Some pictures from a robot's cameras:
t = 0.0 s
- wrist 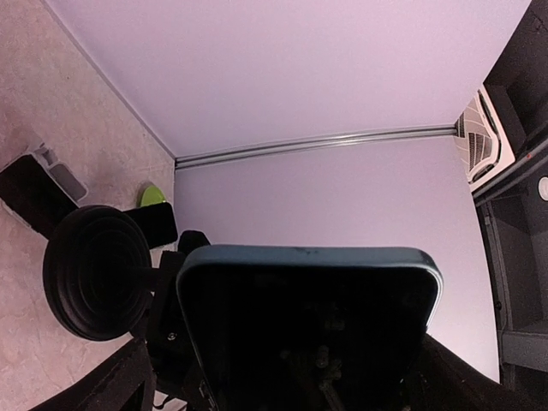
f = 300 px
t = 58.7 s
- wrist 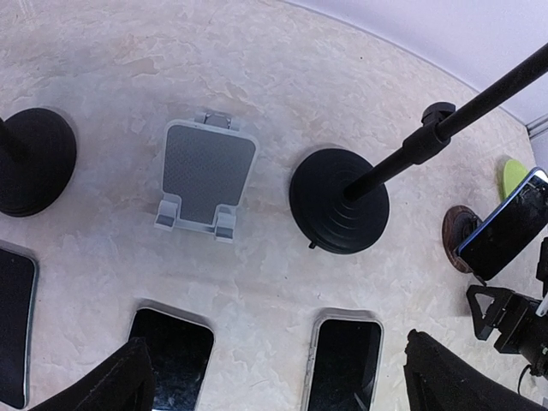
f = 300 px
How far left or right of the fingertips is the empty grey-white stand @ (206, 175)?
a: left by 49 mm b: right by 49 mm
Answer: a
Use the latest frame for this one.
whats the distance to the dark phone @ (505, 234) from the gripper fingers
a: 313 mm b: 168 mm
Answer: a
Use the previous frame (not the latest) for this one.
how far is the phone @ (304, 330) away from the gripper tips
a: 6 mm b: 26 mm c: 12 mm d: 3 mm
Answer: b
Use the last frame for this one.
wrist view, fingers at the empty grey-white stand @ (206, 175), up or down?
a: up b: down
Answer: a
